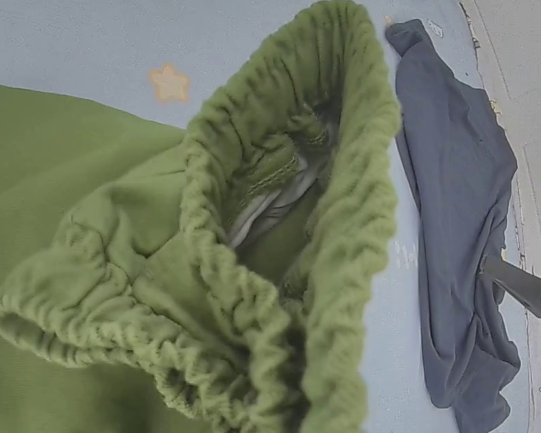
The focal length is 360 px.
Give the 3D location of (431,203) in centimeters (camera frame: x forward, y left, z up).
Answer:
(43.4, -20.6, 1.9)

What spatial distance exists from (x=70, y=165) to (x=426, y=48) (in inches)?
21.22

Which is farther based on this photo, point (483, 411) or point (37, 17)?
point (483, 411)

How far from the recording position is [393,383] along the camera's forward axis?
329mm

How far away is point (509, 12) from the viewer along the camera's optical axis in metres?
0.79

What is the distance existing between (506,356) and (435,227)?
22.4 cm

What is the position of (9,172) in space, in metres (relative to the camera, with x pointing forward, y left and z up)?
(0.167, 0.141, 0.027)

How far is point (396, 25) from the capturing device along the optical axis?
541mm

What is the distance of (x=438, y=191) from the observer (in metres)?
0.46

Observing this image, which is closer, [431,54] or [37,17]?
[37,17]

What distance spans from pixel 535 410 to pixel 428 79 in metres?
0.63

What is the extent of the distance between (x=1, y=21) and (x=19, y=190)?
5.86 inches

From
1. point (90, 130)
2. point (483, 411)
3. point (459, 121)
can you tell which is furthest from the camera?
point (459, 121)

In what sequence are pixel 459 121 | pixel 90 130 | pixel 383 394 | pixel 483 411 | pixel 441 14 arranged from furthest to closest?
pixel 441 14 → pixel 459 121 → pixel 483 411 → pixel 383 394 → pixel 90 130

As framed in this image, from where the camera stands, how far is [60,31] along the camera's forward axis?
23.1 cm

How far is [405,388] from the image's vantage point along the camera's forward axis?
338mm

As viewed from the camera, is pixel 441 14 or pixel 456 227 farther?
pixel 441 14

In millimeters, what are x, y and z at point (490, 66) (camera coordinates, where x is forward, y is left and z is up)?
(817, -575, 405)

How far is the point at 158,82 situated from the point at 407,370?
369mm

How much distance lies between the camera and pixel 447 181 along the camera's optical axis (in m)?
0.49

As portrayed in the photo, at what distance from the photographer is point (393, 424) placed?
0.32 m

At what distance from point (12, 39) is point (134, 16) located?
0.335 ft

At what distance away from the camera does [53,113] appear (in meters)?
0.19
